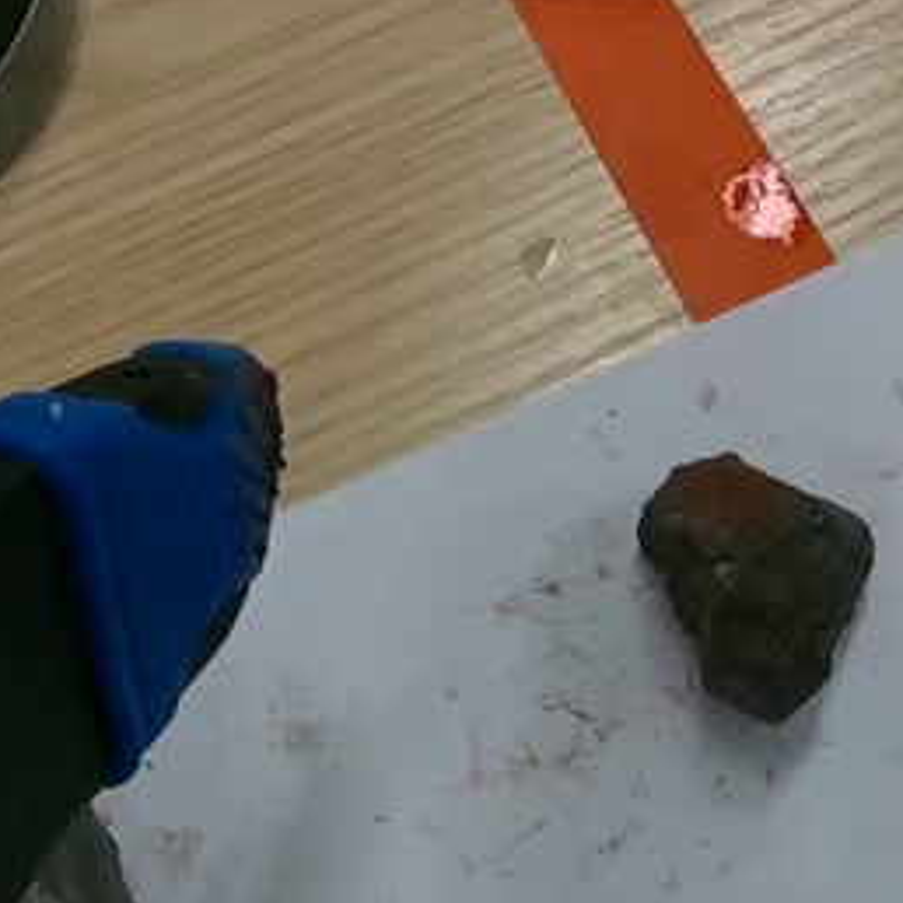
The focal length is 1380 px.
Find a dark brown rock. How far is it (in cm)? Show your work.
Location: (757, 579)
Opposite edges: (638, 533), (844, 636)
Apparent size = √((844 - 638)² + (636 - 533)²) = 230 px
Physical size ≈ 2.5 cm
Distance from the camera = focal length × physical size / apparent size = 1380 × 2.5 / 230 = 15.0 cm
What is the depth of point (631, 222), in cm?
17.7
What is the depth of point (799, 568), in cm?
14.3
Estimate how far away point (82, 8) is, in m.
0.193
